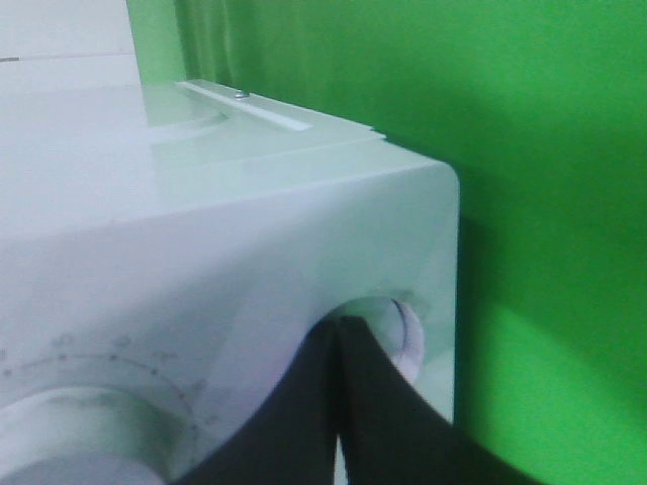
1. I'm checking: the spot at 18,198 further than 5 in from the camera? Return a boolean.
false
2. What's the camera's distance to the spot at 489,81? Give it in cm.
12.3 cm
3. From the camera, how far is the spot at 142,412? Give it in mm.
93 mm
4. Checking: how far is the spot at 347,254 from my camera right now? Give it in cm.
10.9 cm
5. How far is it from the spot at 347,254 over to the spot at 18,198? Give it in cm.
6.7 cm
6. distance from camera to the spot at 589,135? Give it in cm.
10.3 cm
